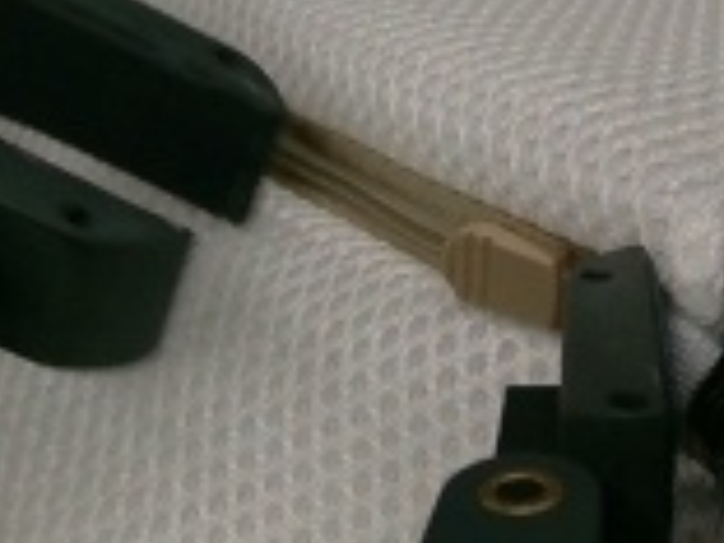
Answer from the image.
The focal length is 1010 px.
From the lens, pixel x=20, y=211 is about 9.9 cm away.
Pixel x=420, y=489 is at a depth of 10.6 cm.
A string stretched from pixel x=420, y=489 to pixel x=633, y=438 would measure 3.9 cm.
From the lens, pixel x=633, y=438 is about 7.2 cm away.
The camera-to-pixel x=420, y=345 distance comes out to 11.5 cm.
